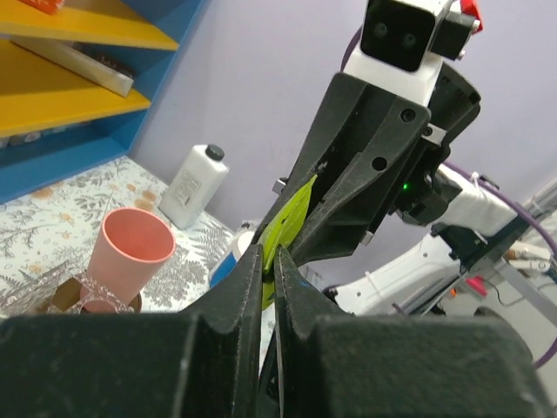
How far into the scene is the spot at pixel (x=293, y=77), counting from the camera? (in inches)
27.1 inches
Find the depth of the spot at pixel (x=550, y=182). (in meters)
0.667 meters
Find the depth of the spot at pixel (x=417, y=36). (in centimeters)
19.4 centimeters
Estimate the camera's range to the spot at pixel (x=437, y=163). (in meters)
0.307 meters
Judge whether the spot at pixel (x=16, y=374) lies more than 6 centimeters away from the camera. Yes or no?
No
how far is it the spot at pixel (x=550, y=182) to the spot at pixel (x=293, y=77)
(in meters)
0.550 meters
